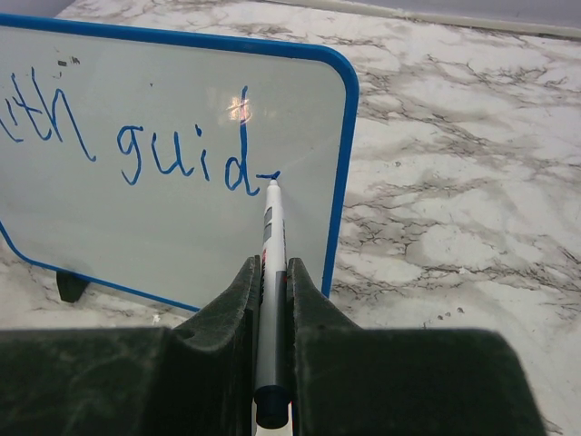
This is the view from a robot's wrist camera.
Q1. how far away is the spot at pixel 348,96 from the spot at pixel 484,274
I need it in millimeters.
A1. 234 mm

Q2. how much farther is the spot at pixel 412,177 compared to the spot at pixel 348,96
I need it in millimeters.
A2. 215 mm

Q3. depth of the spot at pixel 563,292
I need it in millimeters.
A3. 299 mm

Q4. Which is farther from the spot the photo was taken from, the spot at pixel 117,289 or the spot at pixel 162,154?
A4. The spot at pixel 117,289

Q5. The spot at pixel 566,94 — depth, in millimeters?
A5. 425 mm

Q6. How far into the scene is the spot at pixel 484,274, counting from the camera, in millimeters?
A6. 313 mm

Q7. Measure how far the spot at pixel 566,94 and the spot at pixel 117,289 are from each other. I need it in millimeters.
A7. 543 mm

